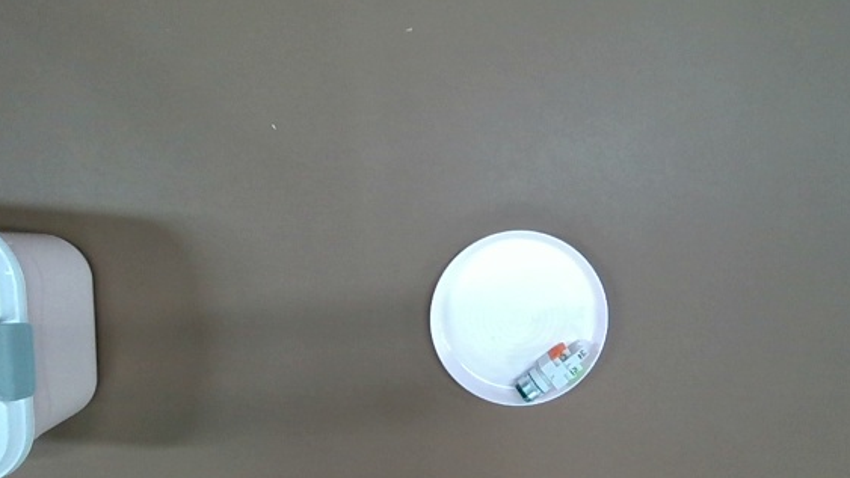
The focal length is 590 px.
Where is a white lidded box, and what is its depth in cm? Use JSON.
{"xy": [12, 353], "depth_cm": 47.9}
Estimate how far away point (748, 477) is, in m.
0.65
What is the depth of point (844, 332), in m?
0.62
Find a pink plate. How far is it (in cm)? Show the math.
Position in the image: (494, 303)
Endpoints: (429, 318), (607, 318)
Size in the image = 607 - 429 = 178 px
Real size ≈ 18.6 cm
Distance from the camera = focal length * real size / size in the image = 590 * 18.6 / 178 = 61.7 cm
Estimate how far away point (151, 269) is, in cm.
62.1
